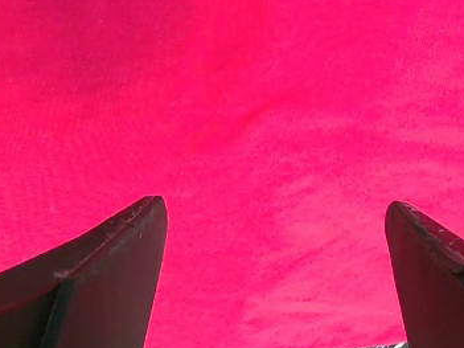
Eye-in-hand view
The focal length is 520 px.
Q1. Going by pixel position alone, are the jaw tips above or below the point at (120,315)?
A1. above

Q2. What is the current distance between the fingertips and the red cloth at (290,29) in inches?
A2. 3.2

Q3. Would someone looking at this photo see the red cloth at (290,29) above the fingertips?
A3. yes

